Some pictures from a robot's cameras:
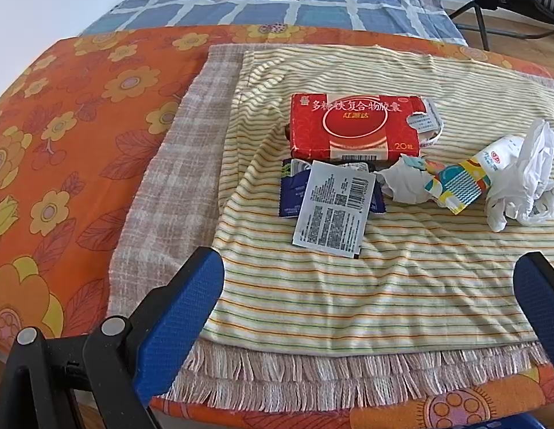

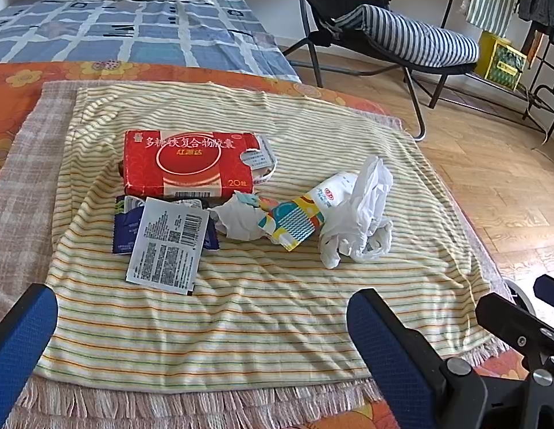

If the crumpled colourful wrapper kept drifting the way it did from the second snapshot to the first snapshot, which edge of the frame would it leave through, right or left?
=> right
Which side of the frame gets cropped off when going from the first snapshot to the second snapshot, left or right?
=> left
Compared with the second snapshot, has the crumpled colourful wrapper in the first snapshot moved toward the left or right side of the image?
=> right
